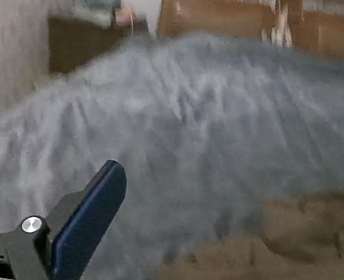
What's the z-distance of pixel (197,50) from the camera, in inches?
58.3 inches
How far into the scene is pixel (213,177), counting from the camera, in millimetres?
615 millimetres
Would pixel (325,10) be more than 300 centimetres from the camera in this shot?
no
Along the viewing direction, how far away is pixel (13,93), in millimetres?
1691 millimetres
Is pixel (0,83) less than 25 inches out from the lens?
no
